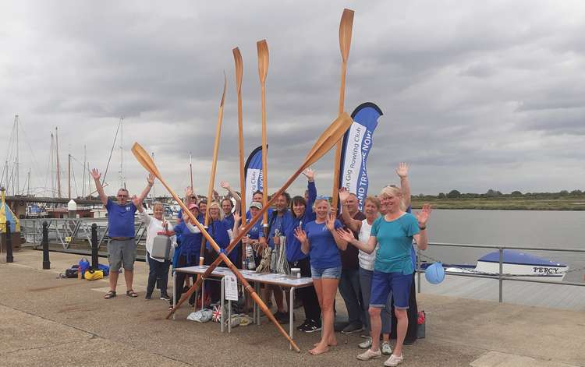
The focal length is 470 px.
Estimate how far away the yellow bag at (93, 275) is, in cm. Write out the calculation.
Opposite edges: (83, 275), (103, 274)
True size ≈ 39.1 cm
Apparent size = √((103 − 83)² + (275 − 274)²) = 20 px
Distance = focal length × true size / apparent size = 470 × 39.1 / 20 = 918.9 cm
